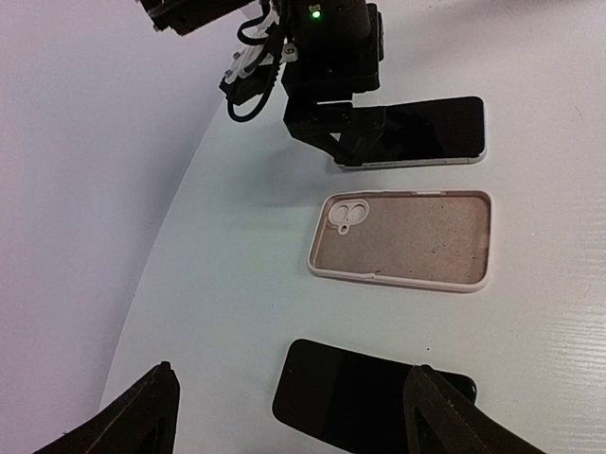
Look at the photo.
Please compute the straight-line distance between the point at (296, 163) and the point at (409, 192). (in mm) Roughly is fine. It comes to 149 millimeters.
If you measured from the camera, would the point at (409, 192) or the point at (231, 56) be closer? The point at (409, 192), by the look of it.
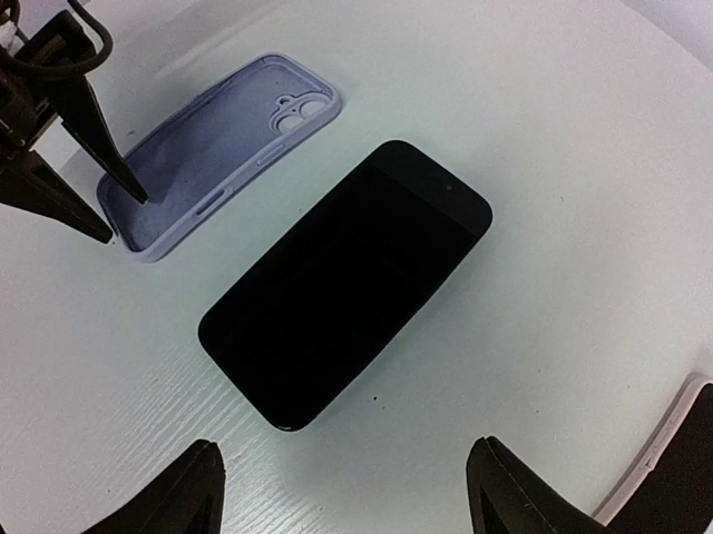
Please compute the straight-line distance between the point at (28, 374) and the point at (521, 399). (in mm) Roughly is fine. It comes to 282 millimeters.
If you measured from the camera, would the point at (163, 43) or the point at (28, 374) be closer? The point at (28, 374), by the look of it.
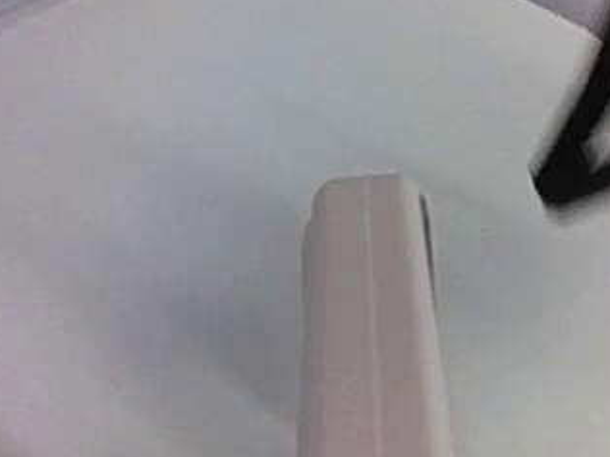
Please compute the straight-line distance between the point at (300, 180) and the point at (554, 70). (in mm) Roughly is fine. It comes to 281 millimeters.
